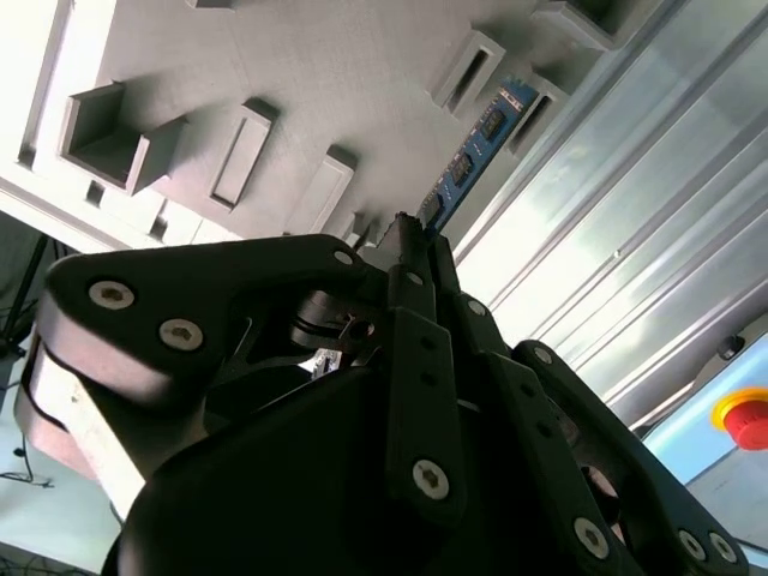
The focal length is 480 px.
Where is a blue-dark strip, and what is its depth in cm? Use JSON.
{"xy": [516, 96], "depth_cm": 14.0}
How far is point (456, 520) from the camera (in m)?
0.063
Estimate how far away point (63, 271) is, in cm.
7.4
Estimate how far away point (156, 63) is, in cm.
23.1
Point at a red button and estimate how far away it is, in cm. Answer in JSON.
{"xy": [745, 420], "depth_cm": 26.7}
